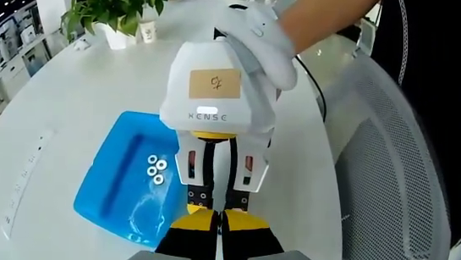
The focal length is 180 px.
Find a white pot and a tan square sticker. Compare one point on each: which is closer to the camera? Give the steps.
White pot: at (117, 40), depth: about 50.6 cm
Tan square sticker: at (210, 84), depth: about 8.6 cm
Compare the depths: 8.6 < 50.6
Answer: tan square sticker
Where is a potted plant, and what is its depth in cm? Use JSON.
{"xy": [114, 3], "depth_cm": 37.1}
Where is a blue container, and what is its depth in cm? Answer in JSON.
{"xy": [117, 196], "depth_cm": 20.9}
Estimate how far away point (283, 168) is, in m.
0.25
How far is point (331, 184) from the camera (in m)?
0.23
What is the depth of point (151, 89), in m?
0.37
